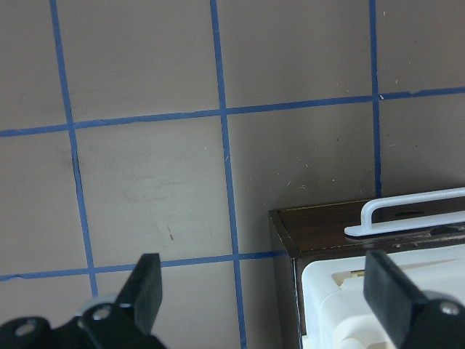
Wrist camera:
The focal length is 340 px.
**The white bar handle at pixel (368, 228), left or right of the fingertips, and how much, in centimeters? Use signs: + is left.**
-12.9

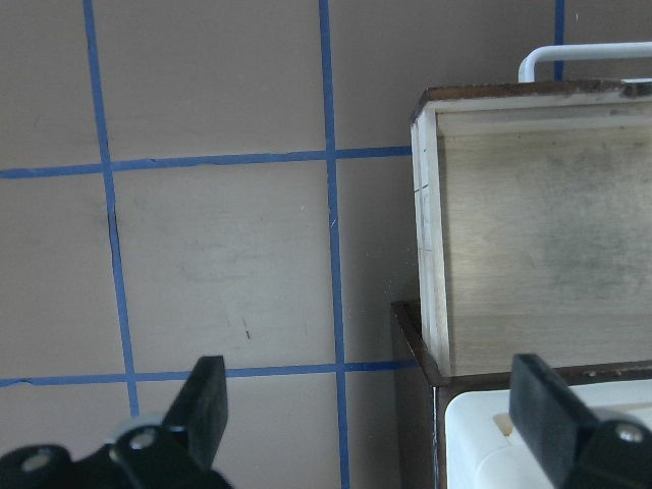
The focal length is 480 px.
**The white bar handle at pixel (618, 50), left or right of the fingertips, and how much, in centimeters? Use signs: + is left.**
-20.0

